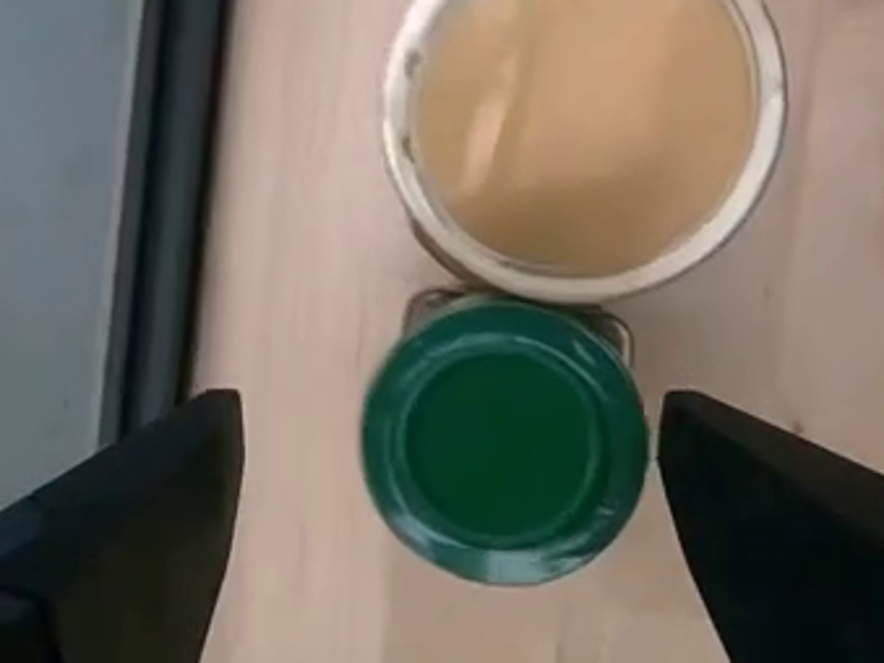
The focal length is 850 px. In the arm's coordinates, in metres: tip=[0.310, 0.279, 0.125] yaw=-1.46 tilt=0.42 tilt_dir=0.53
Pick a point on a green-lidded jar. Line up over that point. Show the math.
Green-lidded jar: pixel (509, 445)
Going straight down, the gripper lands at: (469, 418)
Error right in the picture ~ 0.006 m
Error up in the picture ~ -0.004 m
Picture right, in the arm's axes = (cos(yaw), sin(yaw)) = (cos(-1.46), sin(-1.46)) = (0.111, -0.994)
Picture up, in the arm's axes = (-sin(yaw), cos(yaw)) = (0.994, 0.111)
Move = error right * picture right + error up * picture up = 0.006 * (0.111, -0.994) + (-0.004) * (0.994, 0.111) = (-0.003, -0.006) m
Target = tip + move = (0.310, 0.279) + (-0.003, -0.006) = (0.307, 0.273) m
Length of the move = sqrt((-0.003)**2 + (-0.006)**2) = 0.007 m
Lined up to begin with (within 0.02 m)? 0.007 < 0.02, so yes
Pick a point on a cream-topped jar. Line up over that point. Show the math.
Cream-topped jar: pixel (588, 105)
Going straight down, the gripper lands at: (469, 418)
Error right in the picture ~ 0.017 m
Error up in the picture ~ 0.046 m
Picture right, in the arm's axes = (cos(yaw), sin(yaw)) = (cos(-1.46), sin(-1.46)) = (0.111, -0.994)
Picture up, in the arm's axes = (-sin(yaw), cos(yaw)) = (0.994, 0.111)
Move = error right * picture right + error up * picture up = 0.017 * (0.111, -0.994) + 0.046 * (0.994, 0.111) = (0.048, -0.012) m
Target = tip + move = (0.310, 0.279) + (0.048, -0.012) = (0.358, 0.267) m
Length of the move = sqrt(0.048**2 + (-0.012)**2) = 0.049 m
Lined up to begin with (within 0.02 m)? 0.049 >= 0.02, so no
